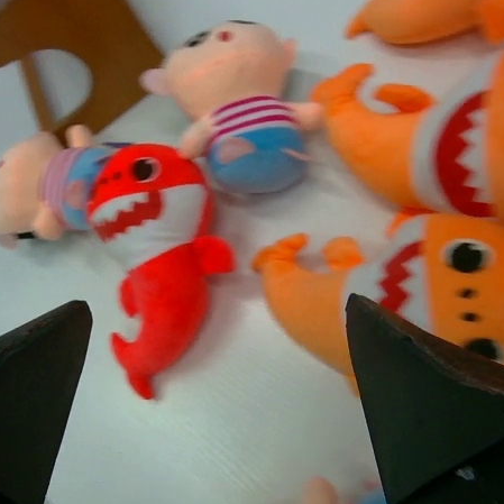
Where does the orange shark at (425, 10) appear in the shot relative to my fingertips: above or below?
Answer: above
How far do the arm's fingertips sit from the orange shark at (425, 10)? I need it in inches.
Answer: 14.0
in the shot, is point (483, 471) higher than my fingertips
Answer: nope
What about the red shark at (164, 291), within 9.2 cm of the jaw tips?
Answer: nope
